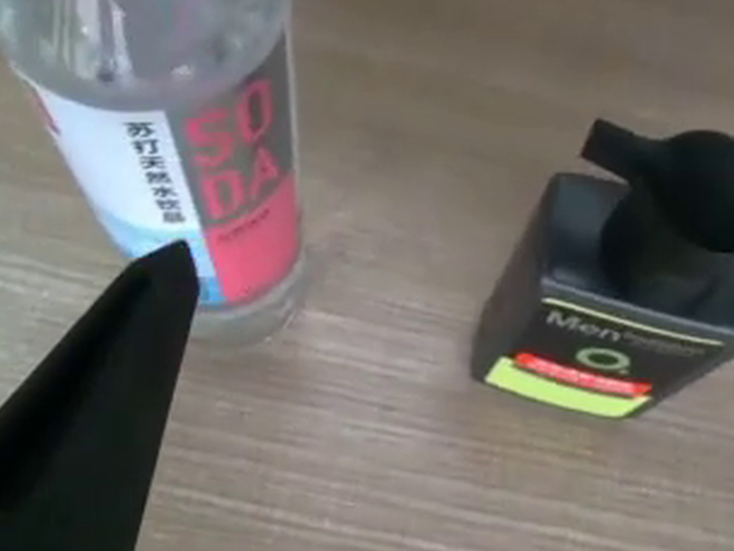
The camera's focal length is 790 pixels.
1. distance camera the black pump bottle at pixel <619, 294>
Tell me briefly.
The black pump bottle at pixel <619, 294> is at a depth of 21.1 centimeters.
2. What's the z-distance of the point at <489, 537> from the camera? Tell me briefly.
The distance between the lens and the point at <489, 537> is 27.0 centimeters.
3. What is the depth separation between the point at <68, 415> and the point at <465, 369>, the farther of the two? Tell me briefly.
The difference in camera distance, the point at <465, 369> minus the point at <68, 415>, is 20.7 centimeters.
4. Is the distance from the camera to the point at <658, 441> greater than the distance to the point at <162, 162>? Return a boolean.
true
